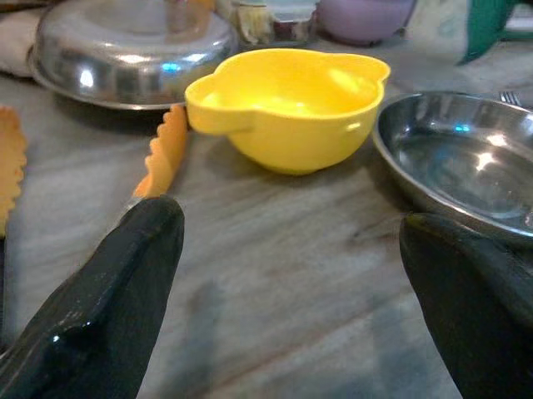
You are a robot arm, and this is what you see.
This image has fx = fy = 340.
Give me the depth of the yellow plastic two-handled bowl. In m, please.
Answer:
0.179m
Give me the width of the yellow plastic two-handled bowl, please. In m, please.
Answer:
0.108m
